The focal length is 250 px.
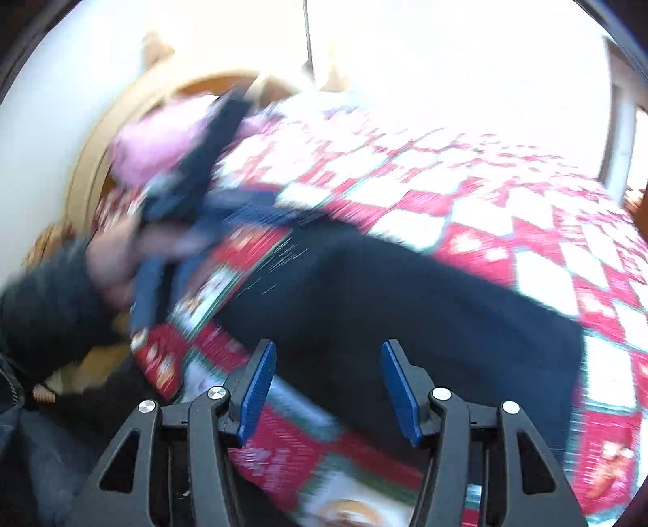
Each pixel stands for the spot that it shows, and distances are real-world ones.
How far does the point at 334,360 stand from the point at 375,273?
0.290 feet

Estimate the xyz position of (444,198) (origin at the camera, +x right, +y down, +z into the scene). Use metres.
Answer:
(0.192, -0.131, 0.359)

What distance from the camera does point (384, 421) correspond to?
146 millimetres

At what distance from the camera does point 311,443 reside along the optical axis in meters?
0.148

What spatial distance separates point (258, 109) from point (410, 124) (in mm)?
905

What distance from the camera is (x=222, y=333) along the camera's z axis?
219mm

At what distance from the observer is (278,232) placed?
0.968 feet

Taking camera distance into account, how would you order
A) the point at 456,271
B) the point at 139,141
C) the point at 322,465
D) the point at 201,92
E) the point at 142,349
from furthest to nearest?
1. the point at 201,92
2. the point at 139,141
3. the point at 142,349
4. the point at 456,271
5. the point at 322,465

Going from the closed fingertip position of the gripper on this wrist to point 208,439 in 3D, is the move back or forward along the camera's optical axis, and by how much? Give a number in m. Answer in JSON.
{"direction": "back", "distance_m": 0.078}

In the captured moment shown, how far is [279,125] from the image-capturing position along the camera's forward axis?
1.007 metres

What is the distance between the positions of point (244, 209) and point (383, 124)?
100.1 centimetres

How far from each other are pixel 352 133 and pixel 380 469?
0.872m

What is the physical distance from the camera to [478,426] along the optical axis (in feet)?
0.192

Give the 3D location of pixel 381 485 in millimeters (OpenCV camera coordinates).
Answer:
(36, 135, 118)

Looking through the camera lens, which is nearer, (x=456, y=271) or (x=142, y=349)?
(x=456, y=271)

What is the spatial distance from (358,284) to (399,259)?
5.0 centimetres

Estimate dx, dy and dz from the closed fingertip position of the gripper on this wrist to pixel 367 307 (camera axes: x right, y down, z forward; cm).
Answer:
(3.3, -1.3, 7.2)

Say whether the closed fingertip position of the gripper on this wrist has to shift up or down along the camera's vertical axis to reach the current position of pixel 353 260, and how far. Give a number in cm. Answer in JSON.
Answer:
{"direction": "up", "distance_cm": 5.4}

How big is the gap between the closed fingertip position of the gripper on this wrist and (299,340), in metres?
0.071

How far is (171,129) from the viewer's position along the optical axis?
598 millimetres

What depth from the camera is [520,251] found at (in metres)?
0.246

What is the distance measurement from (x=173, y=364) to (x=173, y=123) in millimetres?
819

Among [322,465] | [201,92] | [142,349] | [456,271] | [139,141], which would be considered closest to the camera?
[322,465]

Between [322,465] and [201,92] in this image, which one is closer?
[322,465]

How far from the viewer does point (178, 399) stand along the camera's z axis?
19.9cm

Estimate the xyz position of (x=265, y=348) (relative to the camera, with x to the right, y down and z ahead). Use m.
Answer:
(-0.027, 0.031, 0.106)

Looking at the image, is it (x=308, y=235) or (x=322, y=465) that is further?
(x=308, y=235)
